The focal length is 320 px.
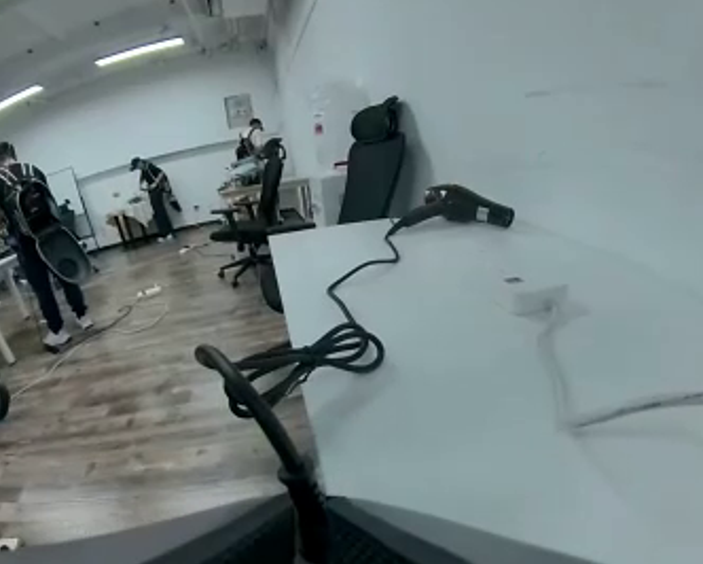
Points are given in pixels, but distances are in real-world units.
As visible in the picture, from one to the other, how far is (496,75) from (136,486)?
1745 mm

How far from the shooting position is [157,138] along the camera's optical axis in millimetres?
4592

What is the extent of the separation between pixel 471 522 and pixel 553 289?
12.02 inches

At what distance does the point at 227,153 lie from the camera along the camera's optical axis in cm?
495.4

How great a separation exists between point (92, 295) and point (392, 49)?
3.604 meters

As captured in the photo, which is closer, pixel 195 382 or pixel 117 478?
pixel 117 478

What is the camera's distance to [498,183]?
2.755 ft

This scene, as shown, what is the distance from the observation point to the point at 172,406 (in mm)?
1318

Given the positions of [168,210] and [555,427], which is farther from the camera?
[168,210]

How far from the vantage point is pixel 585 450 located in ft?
0.584

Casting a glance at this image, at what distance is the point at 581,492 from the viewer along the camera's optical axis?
14.9cm

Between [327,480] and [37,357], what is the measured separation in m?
2.956

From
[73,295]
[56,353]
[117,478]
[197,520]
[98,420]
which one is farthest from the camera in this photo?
[73,295]

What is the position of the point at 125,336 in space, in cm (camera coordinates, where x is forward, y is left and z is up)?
(200.6, 165.8, -34.6)

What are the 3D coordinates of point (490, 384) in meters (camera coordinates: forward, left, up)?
(0.252, -0.119, -0.083)

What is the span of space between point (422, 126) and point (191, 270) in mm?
2957

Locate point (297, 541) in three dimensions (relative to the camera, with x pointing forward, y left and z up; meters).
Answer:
(0.085, 0.017, -0.087)

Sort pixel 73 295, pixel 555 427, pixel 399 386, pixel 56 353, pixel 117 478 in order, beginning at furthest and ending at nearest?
pixel 73 295
pixel 56 353
pixel 117 478
pixel 399 386
pixel 555 427

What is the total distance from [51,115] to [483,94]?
21.373 feet

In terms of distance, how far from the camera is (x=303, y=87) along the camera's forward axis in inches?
122.59

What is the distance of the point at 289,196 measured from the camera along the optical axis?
15.216 feet

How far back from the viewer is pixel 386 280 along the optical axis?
47.7cm

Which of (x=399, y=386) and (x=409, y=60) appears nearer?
(x=399, y=386)
